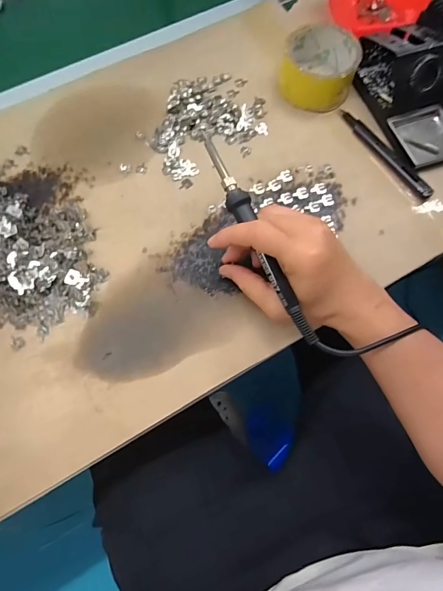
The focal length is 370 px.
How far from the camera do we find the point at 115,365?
13.75 inches

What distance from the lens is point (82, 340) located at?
355 mm

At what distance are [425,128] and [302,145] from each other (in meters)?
0.148

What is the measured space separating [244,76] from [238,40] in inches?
2.25

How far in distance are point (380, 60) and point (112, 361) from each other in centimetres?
48.2

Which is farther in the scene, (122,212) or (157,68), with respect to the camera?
(157,68)

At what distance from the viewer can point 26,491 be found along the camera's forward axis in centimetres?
31.9

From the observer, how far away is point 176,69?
456 mm

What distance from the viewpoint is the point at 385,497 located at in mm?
452

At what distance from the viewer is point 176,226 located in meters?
0.393

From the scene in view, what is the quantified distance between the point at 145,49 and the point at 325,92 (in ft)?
0.771

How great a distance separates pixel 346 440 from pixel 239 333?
24.5cm

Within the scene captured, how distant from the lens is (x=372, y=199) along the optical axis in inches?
15.75

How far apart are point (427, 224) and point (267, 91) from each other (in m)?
0.245

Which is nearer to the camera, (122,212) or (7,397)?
(7,397)

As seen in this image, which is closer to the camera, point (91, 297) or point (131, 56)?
point (91, 297)

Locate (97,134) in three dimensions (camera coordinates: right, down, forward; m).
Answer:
(-0.145, -0.188, 0.422)

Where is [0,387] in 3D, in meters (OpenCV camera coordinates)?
(-0.203, 0.084, 0.340)

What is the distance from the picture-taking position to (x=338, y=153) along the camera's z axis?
0.418m

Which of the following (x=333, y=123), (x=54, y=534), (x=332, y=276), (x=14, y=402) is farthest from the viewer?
(x=54, y=534)

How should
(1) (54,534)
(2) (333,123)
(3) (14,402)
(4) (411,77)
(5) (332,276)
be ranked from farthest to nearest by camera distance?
(1) (54,534), (2) (333,123), (4) (411,77), (3) (14,402), (5) (332,276)

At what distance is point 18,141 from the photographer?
41.9cm

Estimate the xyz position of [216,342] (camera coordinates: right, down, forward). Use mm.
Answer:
(-5, 45, 356)
